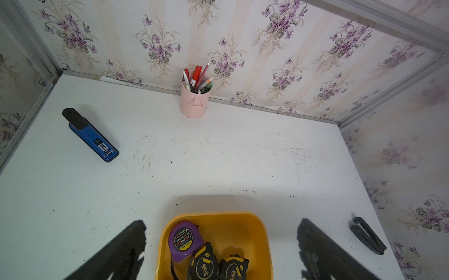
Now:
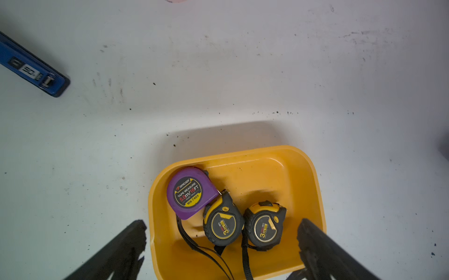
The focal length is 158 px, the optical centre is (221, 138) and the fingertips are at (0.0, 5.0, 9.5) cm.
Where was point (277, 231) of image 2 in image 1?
[241, 278]
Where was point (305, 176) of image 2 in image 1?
[261, 237]
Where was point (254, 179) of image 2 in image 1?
[229, 237]
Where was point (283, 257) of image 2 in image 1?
out of view
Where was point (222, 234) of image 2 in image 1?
[203, 276]
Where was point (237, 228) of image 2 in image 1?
[214, 271]
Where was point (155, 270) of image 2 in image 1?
out of view
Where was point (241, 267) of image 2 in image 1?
out of view
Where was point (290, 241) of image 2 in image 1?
out of view
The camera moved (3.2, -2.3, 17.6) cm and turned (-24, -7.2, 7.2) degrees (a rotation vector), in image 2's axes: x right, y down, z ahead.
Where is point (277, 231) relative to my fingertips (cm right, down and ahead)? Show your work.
Same point in image 1: (241, 278)
Lens distortion: small, but non-square pixels can throw off triangulation
Depth ~ 24.9 cm
Right of the camera ~ 8.8 cm
Down from the camera ~ 13.9 cm
Offset = (right, down, depth) - fingertips = (8.8, 13.9, 24.9) - (0.0, 5.0, 9.5) = (8.8, 8.9, 15.4) cm
Would the fingertips close on that exact spot? no
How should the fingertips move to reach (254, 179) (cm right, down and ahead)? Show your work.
Same point in image 1: (229, 237)
Lens distortion: small, but non-square pixels can throw off triangulation
Depth ~ 28.8 cm
Right of the camera ~ 6.1 cm
Down from the camera ~ 7.1 cm
Offset = (right, down, depth) - fingertips = (6.1, 7.1, 28.8) - (0.0, 5.0, 9.5) = (6.1, 2.1, 19.3) cm
Would the fingertips close on that exact spot? no
